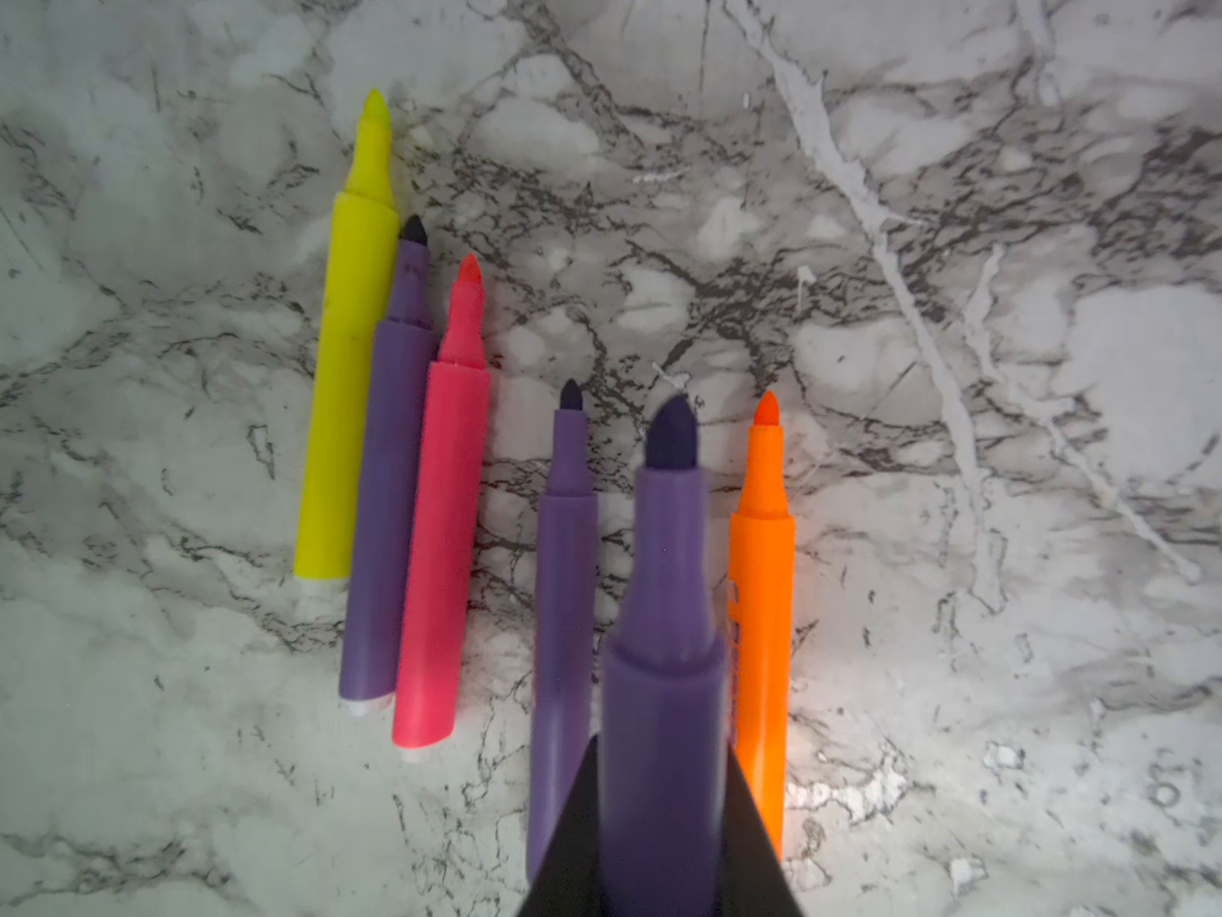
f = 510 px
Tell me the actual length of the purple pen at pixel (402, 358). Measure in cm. 12.3 cm
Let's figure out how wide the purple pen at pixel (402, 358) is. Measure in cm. 1.4 cm
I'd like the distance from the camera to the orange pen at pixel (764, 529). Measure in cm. 11.4 cm
